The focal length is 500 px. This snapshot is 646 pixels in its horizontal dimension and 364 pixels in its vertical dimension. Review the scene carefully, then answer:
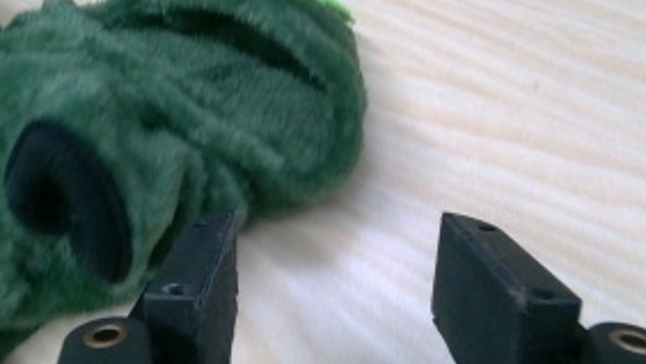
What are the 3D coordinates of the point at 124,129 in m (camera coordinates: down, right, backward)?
(-0.013, -0.050, -0.123)

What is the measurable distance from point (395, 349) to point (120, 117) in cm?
10.1

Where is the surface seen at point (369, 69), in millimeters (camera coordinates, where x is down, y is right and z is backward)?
(-47, 19, -215)

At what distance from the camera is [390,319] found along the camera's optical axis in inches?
6.06

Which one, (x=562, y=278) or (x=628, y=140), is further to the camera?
(x=628, y=140)

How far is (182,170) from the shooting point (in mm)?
130

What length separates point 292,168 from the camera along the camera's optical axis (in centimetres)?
15.1

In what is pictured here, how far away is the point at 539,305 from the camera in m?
0.071

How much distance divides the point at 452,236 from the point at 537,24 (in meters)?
0.167

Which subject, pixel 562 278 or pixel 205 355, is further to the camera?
pixel 562 278

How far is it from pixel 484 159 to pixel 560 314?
0.121m

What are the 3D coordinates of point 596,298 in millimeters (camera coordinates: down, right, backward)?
(36, 83, -156)

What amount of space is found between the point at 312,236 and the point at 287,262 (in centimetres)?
1.3

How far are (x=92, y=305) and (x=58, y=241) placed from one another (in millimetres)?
25

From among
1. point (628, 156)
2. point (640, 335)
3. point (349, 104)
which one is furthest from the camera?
point (628, 156)

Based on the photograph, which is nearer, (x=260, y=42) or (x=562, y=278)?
(x=562, y=278)

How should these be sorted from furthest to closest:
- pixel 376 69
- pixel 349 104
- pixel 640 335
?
pixel 376 69 → pixel 349 104 → pixel 640 335

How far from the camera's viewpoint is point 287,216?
17.6 cm

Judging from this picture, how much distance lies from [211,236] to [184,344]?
24 millimetres

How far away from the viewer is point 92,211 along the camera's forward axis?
4.09 inches

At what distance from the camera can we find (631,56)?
0.699 feet

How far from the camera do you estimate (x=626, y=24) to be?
0.735ft

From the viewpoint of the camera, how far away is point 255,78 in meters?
0.197
